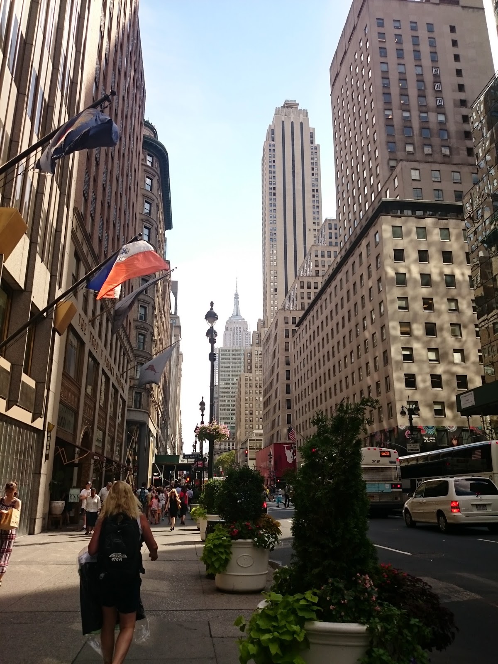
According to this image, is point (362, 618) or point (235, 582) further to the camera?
point (235, 582)

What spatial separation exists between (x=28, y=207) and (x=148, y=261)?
5.33 m

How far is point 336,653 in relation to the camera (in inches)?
148

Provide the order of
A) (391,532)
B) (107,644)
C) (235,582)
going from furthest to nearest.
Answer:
(391,532)
(235,582)
(107,644)

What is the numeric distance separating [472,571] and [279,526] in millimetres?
4512

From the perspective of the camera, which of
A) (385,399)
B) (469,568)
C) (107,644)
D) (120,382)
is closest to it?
(107,644)

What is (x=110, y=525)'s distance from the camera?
495 centimetres

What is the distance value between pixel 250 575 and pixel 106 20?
36947 mm

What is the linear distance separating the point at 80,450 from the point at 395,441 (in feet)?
109

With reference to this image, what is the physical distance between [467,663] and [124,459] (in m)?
47.1

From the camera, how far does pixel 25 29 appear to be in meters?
18.5

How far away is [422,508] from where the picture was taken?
21344 millimetres

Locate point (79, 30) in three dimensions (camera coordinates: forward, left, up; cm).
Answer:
(2753, 845, 1505)

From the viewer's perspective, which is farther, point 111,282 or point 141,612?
point 111,282

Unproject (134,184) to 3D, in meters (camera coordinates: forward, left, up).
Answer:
(51.38, 10.66, 13.72)

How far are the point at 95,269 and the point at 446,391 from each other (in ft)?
150

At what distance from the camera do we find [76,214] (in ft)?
87.0

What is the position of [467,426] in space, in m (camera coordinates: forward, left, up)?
(53.75, -21.36, -9.25)

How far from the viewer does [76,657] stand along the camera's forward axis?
570 centimetres

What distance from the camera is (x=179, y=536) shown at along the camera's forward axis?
68.5ft

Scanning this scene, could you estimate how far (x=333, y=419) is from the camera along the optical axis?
17.0ft

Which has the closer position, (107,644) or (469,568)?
(107,644)

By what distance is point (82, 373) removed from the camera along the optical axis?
2822 centimetres
